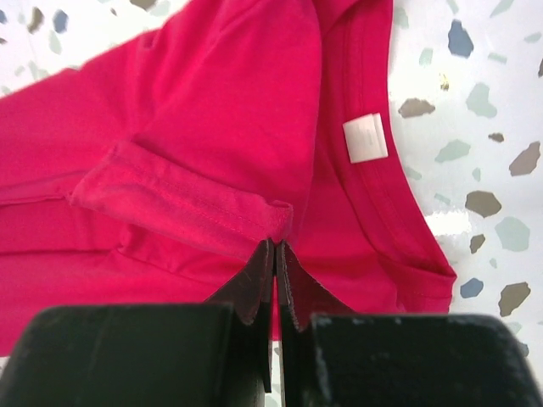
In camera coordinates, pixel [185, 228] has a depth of 8.1in.
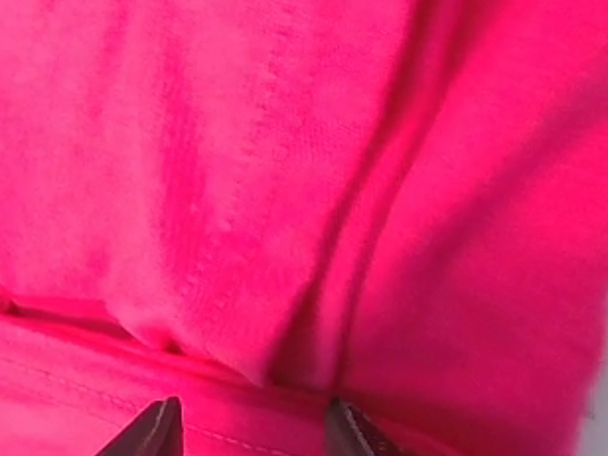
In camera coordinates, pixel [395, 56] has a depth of 4.4in.
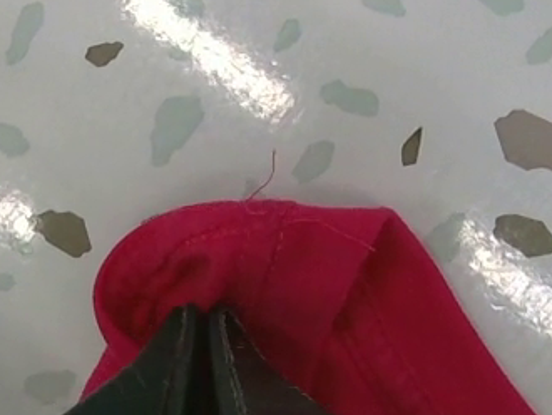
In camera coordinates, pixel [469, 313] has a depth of 6.1in.
